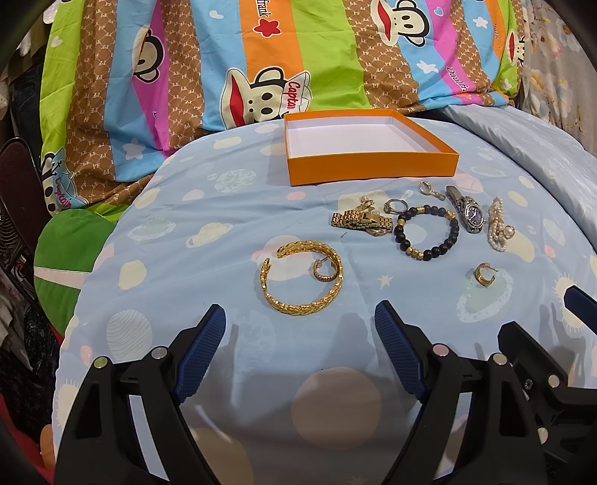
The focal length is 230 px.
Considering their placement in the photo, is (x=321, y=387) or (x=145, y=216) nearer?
(x=321, y=387)

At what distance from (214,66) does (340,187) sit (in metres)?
0.460

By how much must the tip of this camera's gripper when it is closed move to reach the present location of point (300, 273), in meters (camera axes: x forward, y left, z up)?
(0.032, -0.002, 0.013)

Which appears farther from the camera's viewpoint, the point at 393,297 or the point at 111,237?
the point at 111,237

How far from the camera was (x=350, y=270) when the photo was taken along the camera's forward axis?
0.522 ft

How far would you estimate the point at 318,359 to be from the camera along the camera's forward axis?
118 mm

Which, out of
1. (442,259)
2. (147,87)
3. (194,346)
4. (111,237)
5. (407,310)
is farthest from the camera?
(147,87)

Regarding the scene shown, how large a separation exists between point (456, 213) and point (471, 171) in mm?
125

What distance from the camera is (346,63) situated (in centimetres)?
41.8

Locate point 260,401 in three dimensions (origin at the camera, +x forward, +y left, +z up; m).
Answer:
(0.103, 0.021, -0.087)

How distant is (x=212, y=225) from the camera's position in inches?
8.28

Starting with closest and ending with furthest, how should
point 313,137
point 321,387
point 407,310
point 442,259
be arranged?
1. point 321,387
2. point 407,310
3. point 442,259
4. point 313,137

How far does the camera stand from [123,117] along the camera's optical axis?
1.223 ft

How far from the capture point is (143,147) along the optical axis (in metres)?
0.458

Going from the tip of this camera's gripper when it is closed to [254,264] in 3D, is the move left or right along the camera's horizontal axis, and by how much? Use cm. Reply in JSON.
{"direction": "left", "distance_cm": 3.3}

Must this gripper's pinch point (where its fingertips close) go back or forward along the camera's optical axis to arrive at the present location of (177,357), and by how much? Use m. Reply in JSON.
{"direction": "back", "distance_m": 0.062}

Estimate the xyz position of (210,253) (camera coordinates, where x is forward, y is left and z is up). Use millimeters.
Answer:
(184, 74, -9)

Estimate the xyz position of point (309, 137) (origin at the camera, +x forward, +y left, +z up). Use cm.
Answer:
(34.2, -1.9, 16.9)

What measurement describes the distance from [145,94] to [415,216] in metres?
0.669

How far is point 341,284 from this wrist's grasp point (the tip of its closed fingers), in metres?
0.036

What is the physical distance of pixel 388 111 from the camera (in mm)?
358

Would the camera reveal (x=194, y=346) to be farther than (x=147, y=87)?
No

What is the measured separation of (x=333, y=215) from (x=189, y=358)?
0.523ft

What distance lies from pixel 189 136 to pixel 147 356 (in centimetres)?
53.3

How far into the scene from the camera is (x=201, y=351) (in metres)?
0.082

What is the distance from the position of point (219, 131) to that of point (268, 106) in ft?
0.410

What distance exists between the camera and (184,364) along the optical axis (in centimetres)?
6.6
